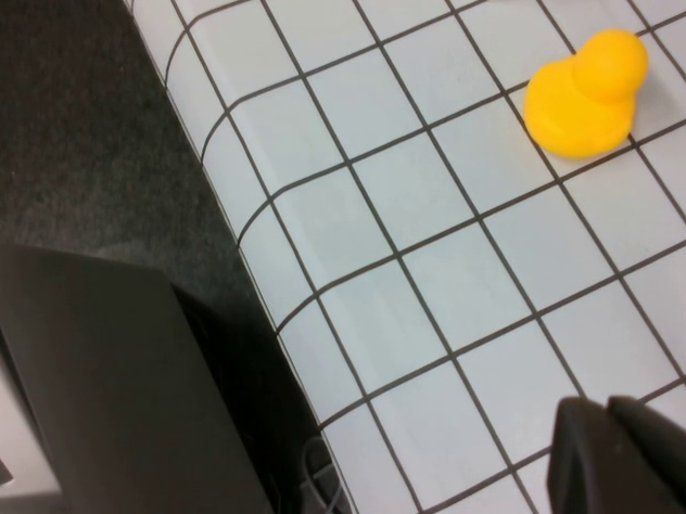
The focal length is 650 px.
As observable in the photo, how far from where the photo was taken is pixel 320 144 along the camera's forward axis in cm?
33.2

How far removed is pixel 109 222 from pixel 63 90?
0.176m

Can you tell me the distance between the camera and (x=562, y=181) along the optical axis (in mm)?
328

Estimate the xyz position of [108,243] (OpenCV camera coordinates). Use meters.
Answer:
(-0.258, -0.015, 0.719)

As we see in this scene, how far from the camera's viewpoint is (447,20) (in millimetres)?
350

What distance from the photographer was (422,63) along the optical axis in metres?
0.348

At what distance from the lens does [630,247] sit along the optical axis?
1.044 ft

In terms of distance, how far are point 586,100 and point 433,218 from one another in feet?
0.286

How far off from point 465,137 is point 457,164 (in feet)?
0.051

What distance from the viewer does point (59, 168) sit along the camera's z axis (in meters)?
0.742

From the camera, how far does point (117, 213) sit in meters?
0.729

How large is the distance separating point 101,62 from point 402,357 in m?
0.632

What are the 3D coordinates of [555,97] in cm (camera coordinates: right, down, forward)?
(9.8, -7.4, 30.9)

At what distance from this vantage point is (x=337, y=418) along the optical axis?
302 millimetres

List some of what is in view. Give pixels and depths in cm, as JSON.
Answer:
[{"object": "yellow duck", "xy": [586, 92], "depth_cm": 30.4}]
